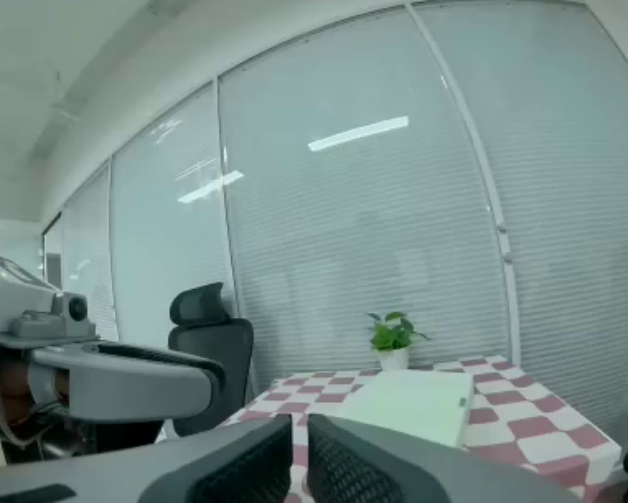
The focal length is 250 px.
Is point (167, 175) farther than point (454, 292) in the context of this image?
Yes

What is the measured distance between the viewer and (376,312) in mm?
909

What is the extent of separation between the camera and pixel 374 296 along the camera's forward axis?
36.18 inches

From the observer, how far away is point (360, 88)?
1036 millimetres

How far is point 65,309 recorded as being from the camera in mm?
120

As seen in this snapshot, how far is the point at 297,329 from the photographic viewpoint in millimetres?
995

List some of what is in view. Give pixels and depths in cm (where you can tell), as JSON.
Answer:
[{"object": "slab", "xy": [414, 401]}, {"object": "small potted plant", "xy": [391, 337], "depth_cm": 75.0}]

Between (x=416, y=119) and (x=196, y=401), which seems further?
(x=416, y=119)

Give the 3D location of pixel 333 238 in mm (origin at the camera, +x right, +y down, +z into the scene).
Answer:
(79, -53, 994)

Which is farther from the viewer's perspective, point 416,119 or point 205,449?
point 416,119

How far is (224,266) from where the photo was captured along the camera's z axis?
3.697 feet

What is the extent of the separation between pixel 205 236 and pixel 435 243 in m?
1.041

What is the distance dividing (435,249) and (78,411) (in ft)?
3.210

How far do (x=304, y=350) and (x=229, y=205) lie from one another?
2.499 feet

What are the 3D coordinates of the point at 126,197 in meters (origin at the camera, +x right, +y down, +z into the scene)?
(-1.311, -0.426, 1.501)

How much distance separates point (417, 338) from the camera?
84.9 centimetres

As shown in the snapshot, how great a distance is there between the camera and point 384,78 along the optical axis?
39.70 inches

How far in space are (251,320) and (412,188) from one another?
2.853 ft
